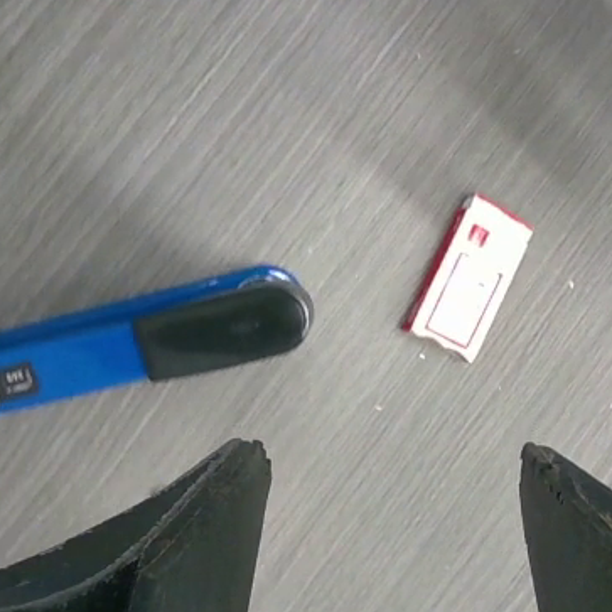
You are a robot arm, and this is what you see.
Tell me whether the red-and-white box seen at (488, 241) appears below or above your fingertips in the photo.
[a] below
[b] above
b
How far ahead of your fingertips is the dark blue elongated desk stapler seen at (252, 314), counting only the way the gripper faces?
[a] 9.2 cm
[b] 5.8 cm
a
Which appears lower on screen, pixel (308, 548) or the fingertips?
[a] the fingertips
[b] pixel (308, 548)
b
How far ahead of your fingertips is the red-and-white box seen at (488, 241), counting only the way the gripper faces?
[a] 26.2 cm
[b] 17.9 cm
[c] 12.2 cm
b
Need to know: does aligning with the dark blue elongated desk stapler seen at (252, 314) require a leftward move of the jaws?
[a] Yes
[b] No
a
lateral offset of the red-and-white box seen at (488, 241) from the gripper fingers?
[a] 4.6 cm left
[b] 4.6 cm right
b
